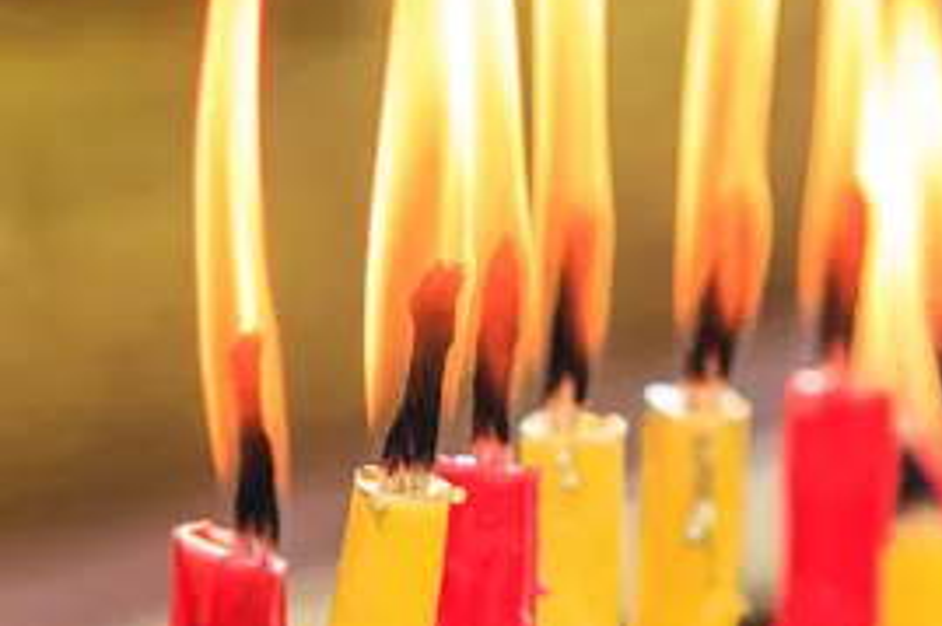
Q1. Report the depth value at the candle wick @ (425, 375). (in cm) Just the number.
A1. 59

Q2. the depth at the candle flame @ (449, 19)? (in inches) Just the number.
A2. 24

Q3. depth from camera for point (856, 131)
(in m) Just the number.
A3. 0.68

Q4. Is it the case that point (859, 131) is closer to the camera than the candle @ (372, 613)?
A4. No

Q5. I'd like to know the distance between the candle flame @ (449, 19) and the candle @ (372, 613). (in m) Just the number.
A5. 0.07

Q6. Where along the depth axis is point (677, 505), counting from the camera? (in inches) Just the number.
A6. 25

